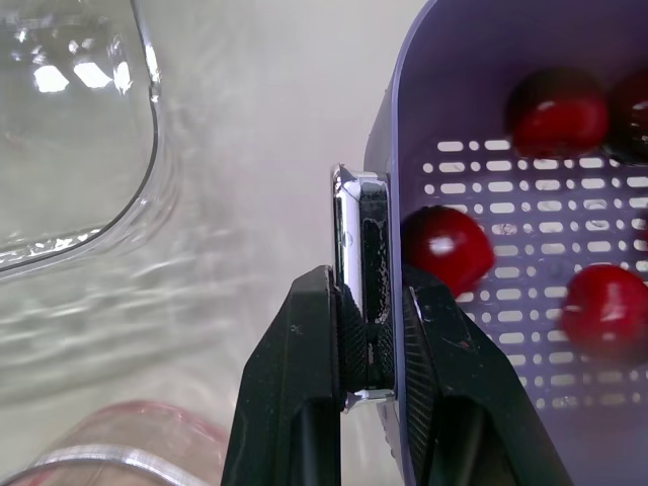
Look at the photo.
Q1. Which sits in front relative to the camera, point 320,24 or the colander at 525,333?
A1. That's the colander at 525,333.

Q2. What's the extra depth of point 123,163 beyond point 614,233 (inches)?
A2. 1.7 in, approximately.

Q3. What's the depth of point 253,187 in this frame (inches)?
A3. It's about 7.6 in away.

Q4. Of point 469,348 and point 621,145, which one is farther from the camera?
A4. It would be point 621,145.

